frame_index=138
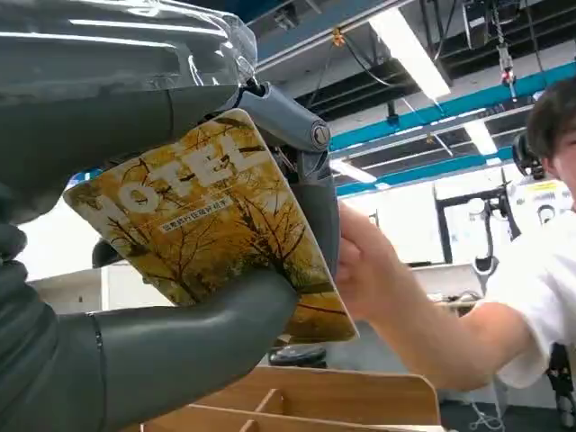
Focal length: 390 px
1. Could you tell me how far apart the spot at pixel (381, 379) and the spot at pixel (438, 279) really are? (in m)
3.116 metres.
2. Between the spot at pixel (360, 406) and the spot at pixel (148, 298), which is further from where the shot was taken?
The spot at pixel (148, 298).
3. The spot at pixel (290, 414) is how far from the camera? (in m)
0.241 metres.
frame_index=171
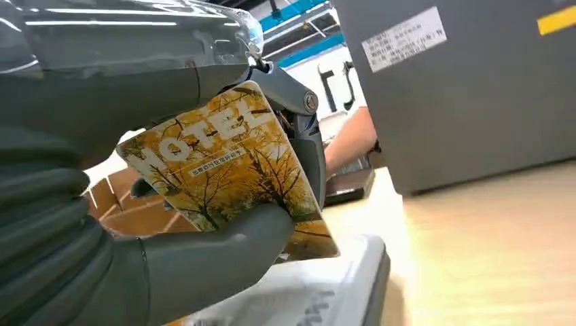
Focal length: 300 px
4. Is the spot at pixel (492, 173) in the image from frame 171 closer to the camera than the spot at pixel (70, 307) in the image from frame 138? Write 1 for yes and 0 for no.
1
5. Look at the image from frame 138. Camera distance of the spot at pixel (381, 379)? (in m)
0.215 metres.
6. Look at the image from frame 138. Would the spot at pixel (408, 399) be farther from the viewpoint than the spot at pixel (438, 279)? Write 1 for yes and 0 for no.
0
